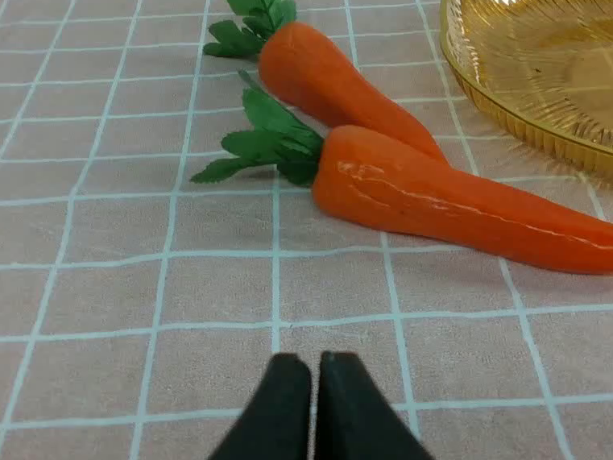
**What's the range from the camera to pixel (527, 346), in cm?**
27.3

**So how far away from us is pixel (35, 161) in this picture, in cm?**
36.9

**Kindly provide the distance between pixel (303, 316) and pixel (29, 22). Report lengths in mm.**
320

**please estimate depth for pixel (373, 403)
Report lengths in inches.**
3.8

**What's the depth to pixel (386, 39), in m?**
0.450

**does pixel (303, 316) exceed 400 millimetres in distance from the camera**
Nope.

